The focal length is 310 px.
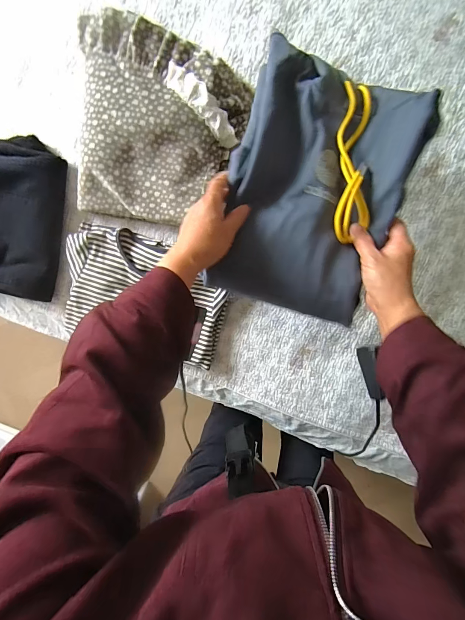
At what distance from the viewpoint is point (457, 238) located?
22.24 inches

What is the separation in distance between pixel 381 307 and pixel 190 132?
15.68 inches

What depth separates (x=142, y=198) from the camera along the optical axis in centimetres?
52.1

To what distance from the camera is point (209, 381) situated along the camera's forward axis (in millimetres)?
627

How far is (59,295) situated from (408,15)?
2.643ft

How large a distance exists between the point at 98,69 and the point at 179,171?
7.82 inches

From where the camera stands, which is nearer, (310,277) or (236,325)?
(310,277)

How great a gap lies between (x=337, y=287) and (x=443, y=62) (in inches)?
18.79

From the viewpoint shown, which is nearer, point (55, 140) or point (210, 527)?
point (210, 527)

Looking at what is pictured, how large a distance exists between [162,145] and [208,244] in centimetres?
26.6

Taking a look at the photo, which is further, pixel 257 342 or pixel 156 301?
pixel 257 342

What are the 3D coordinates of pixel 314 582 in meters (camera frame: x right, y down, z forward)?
(0.049, 0.163, 0.184)

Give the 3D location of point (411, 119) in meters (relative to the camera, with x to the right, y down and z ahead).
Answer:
(0.214, -0.227, 0.367)

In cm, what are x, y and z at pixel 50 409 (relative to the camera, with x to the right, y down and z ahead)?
(-14.3, 7.8, 24.1)

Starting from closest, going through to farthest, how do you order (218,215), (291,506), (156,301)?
(291,506) < (156,301) < (218,215)

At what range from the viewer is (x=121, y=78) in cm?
48.9

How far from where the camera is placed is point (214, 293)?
1.847 ft

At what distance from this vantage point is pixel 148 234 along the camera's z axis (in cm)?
57.7

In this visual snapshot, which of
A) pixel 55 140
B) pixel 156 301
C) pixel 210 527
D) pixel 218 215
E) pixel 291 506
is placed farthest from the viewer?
pixel 55 140

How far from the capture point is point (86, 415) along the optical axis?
236 mm

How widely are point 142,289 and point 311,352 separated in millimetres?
394

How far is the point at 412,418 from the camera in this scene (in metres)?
0.316

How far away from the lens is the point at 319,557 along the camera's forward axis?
0.661 feet
